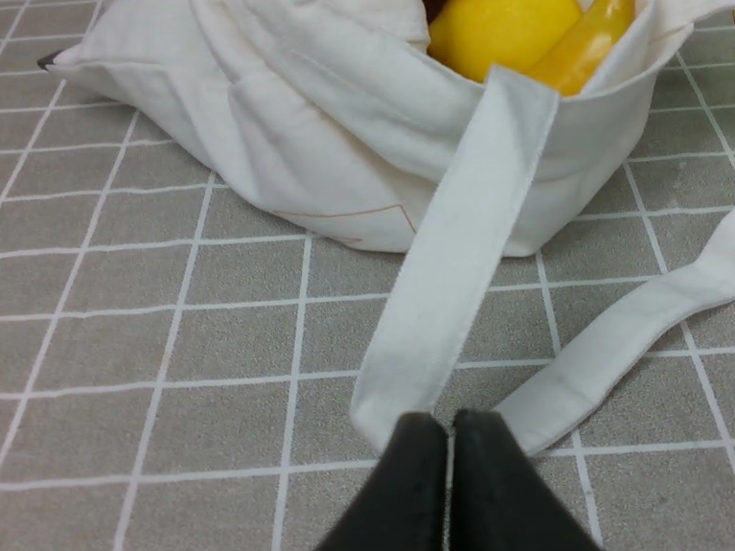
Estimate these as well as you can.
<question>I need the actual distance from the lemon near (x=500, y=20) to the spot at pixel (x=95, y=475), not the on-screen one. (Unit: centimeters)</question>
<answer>22.5cm.</answer>
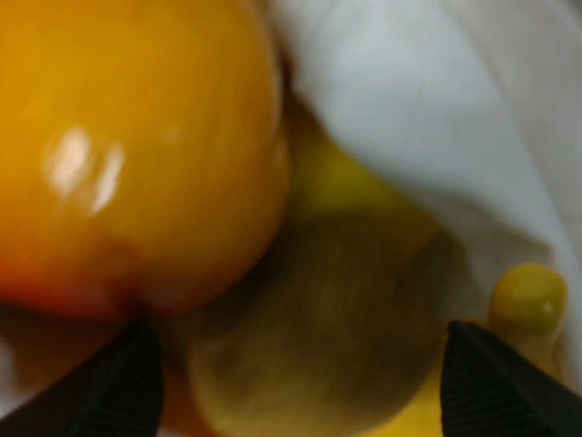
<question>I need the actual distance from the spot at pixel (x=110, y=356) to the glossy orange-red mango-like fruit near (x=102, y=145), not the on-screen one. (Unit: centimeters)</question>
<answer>3.7cm.</answer>
